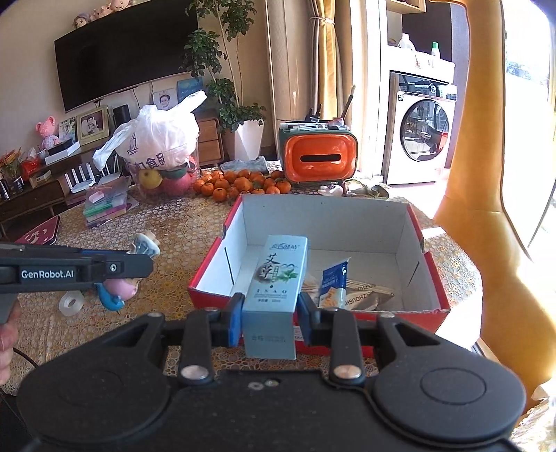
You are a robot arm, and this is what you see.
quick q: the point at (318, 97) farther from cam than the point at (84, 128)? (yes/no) No
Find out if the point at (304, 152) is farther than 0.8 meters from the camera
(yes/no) No
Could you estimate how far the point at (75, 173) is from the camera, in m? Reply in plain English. Maybe 1.64 meters.
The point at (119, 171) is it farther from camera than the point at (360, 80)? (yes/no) Yes
